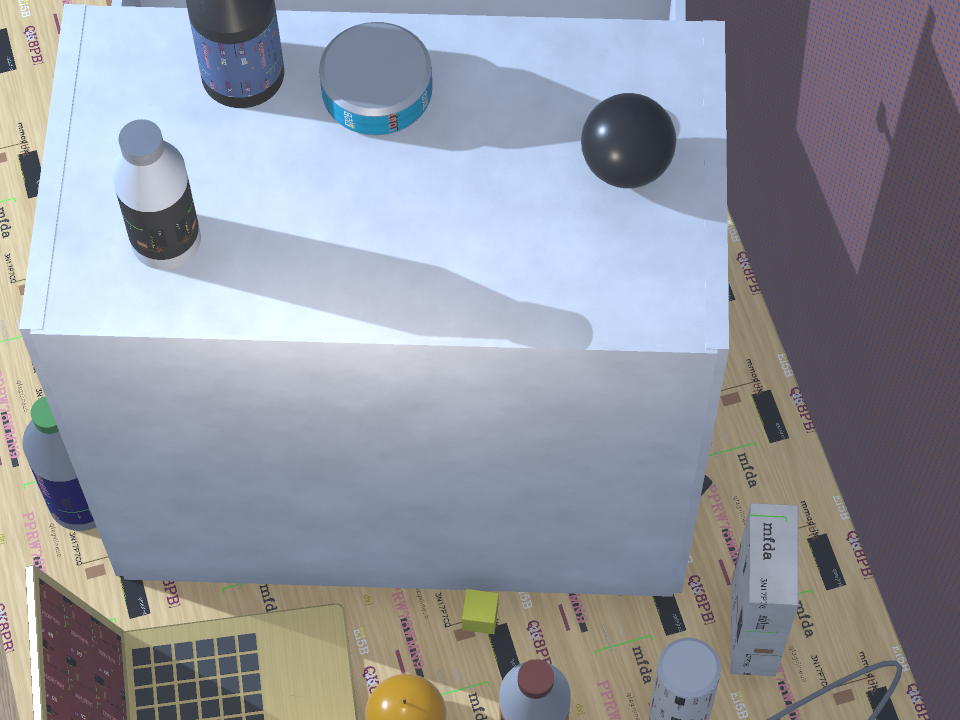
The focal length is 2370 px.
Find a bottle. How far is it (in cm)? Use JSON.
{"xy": [155, 197], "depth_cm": 165.8}
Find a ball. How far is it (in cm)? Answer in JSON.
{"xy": [628, 140], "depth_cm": 171.8}
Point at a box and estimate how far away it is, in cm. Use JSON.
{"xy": [764, 589], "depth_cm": 196.1}
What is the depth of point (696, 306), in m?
1.731
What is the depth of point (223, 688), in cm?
210.1
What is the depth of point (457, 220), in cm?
176.5
